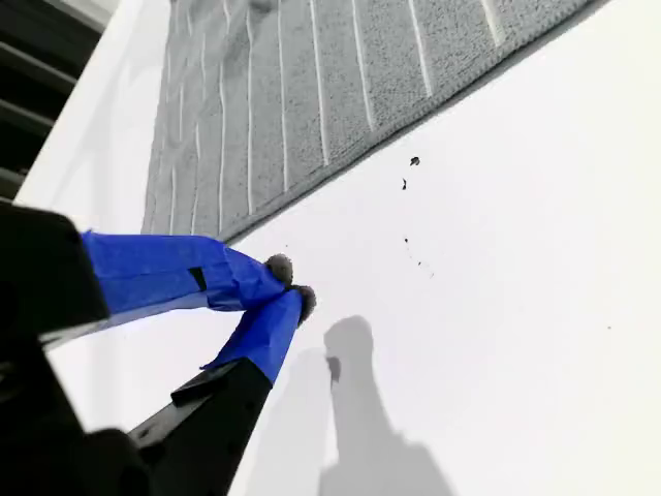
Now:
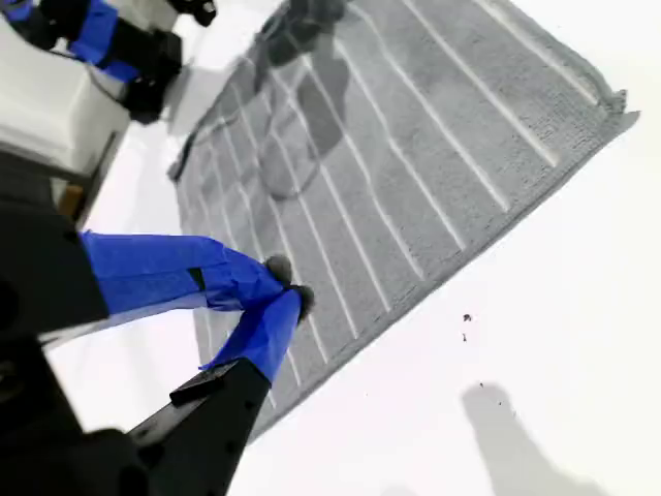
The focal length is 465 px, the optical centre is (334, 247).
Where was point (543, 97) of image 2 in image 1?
out of view
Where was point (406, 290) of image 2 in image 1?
[350, 142]
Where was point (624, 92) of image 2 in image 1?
out of view
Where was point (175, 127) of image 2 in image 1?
out of view
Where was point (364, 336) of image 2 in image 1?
[292, 191]
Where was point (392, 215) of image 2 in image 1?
[365, 47]
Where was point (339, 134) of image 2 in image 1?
out of view
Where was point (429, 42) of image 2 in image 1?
out of view
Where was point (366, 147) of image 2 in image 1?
out of view
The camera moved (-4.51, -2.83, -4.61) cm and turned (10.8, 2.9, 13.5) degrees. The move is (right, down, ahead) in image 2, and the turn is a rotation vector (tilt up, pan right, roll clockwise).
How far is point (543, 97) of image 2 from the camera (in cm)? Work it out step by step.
Same point in image 1: out of view, so can't triangulate
Depth ≈ 20.5 cm
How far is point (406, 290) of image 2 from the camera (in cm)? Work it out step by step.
Same point in image 1: (350, 142)
Lens distortion: small
With the camera's turn undone = (350, 142) rotated by (-10.8, -2.9, -13.5) degrees = (312, 232)
Disparity in x = 312 - 406 = -94 px
Pixels from centre = 312 - 334 = -22 px
Depth = (focal length · move right - pixels from centre · move ahead) / disparity = (465 · (-4.51) - (-22) · (-4.61)) / (-94) = (-2097.15 - 101.42) / (-94) = -2198.57 / (-94) = 23.4 cm
